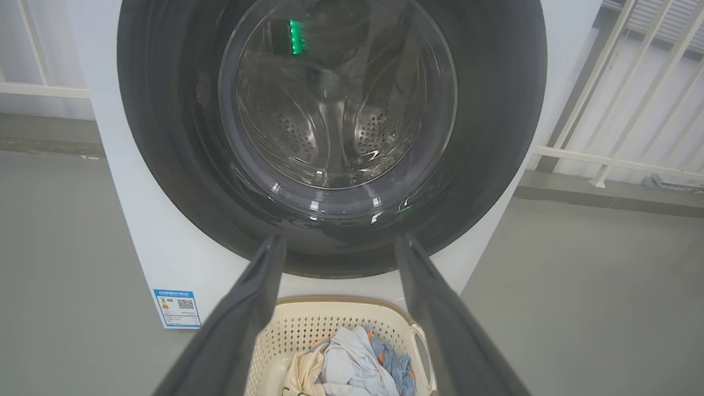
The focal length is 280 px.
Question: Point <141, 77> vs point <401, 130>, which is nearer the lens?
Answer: point <141, 77>

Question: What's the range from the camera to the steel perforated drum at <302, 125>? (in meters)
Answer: about 0.390 meters

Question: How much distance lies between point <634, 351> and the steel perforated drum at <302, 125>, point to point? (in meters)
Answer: about 0.914 meters

